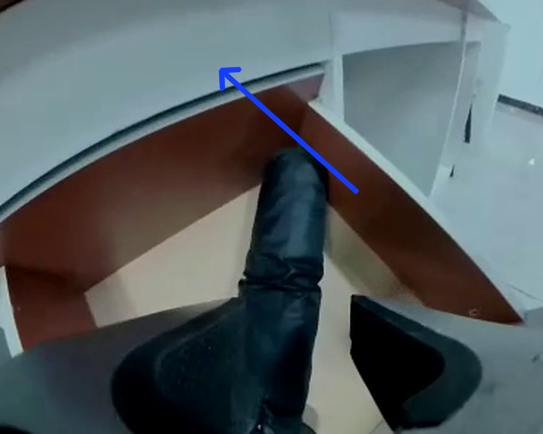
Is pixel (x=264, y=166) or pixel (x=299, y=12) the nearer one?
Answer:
Pixel (x=299, y=12)
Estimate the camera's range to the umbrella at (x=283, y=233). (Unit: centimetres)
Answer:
16.9 cm
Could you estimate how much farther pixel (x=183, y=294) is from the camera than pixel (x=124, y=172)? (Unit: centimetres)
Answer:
7.5 cm
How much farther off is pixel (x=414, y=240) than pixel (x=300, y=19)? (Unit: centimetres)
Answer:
5.1 cm
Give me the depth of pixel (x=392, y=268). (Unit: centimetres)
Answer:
21.5 cm
